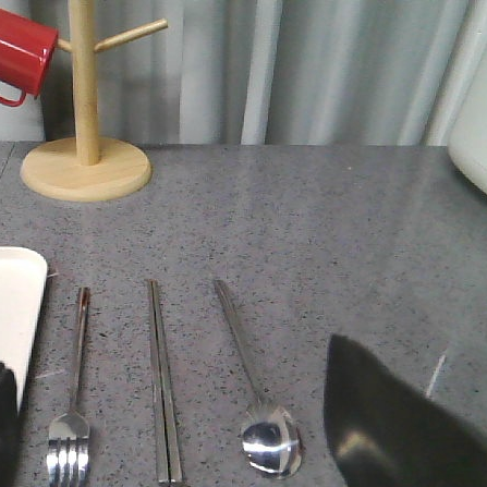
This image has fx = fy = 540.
Measure how far the spoon at (270, 436) is from the gripper's fingertips. Use metres. Roughly is fine.
Answer: 0.24 m.
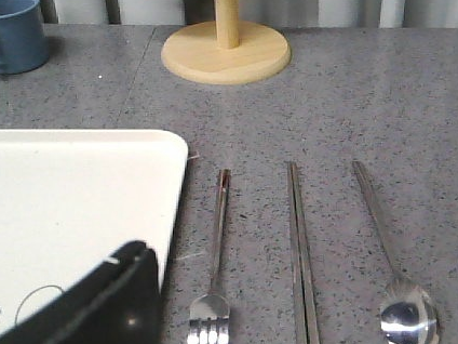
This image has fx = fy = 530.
Measure how far the spoon at (409, 326) is from the gripper's fingertips. Use metres. Roughly is fine.
Answer: 0.24 m.
